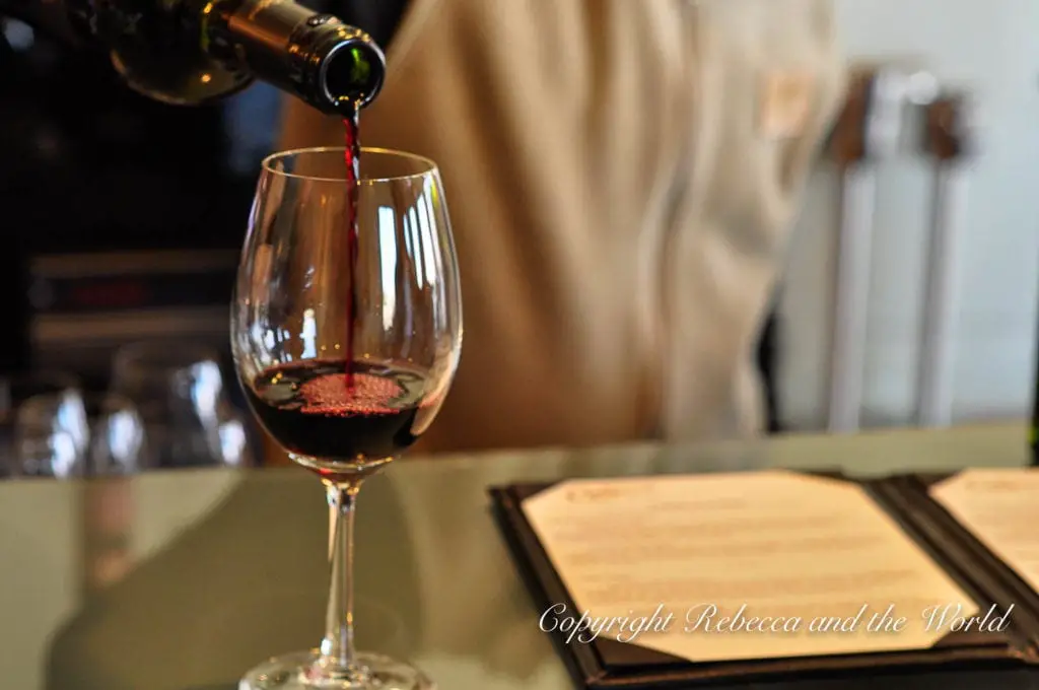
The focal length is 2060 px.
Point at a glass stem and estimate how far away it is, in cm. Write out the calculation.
Location: (341, 580)
Endpoints: (337, 675), (343, 483)
Apparent size = √((343 − 337)² + (675 − 483)²) = 192 px
Actual size ≈ 7.1 cm
Depth = focal length × actual size / apparent size = 2060 × 7.1 / 192 = 76.2 cm
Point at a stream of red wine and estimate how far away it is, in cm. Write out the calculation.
Location: (352, 232)
Endpoints: (350, 389), (352, 104)
Apparent size = √((352 − 350)² + (389 − 104)²) = 285 px
Actual size ≈ 10.3 cm
Depth = focal length × actual size / apparent size = 2060 × 10.3 / 285 = 74.4 cm
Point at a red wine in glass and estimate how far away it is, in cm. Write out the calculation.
Location: (341, 407)
Endpoints: (250, 401), (424, 412)
Apparent size = √((424 − 250)² + (412 − 401)²) = 174 px
Actual size ≈ 6.4 cm
Depth = focal length × actual size / apparent size = 2060 × 6.4 / 174 = 75.8 cm
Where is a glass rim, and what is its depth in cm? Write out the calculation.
Location: (382, 151)
Endpoints: (263, 161), (437, 165)
Apparent size = √((437 − 263)² + (165 − 161)²) = 174 px
Actual size ≈ 6.4 cm
Depth = focal length × actual size / apparent size = 2060 × 6.4 / 174 = 75.8 cm
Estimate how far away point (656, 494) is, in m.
0.929
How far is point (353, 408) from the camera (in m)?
0.747
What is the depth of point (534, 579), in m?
0.841
